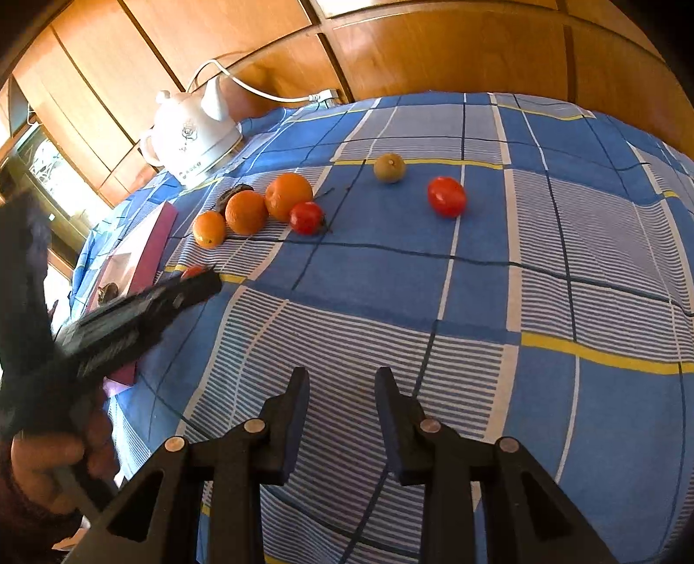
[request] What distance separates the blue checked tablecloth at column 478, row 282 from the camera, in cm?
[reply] ~13.7 cm
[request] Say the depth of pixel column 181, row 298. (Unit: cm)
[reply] ~13.6 cm
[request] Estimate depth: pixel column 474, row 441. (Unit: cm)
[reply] ~6.5 cm
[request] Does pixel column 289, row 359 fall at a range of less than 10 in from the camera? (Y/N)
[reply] Y
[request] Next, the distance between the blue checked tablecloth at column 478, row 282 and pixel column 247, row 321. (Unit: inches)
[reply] ~5.7 in
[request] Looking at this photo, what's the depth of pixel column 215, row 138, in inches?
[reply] ~14.3 in
